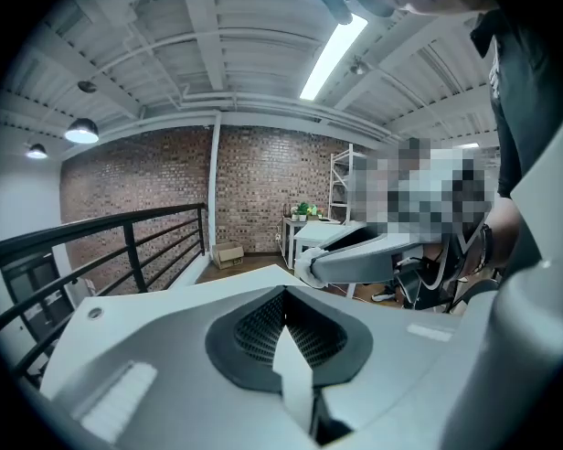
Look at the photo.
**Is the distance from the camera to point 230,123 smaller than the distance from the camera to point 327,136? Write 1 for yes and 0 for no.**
1

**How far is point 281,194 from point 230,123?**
Roughly 153 centimeters in a straight line.

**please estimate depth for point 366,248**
Approximately 10 centimeters.

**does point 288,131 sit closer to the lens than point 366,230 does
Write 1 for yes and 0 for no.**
0

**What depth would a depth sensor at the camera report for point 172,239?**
About 217 centimeters from the camera.

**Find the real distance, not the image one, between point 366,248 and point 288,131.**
Just about 272 centimeters.

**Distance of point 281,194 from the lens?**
Around 239 centimeters.

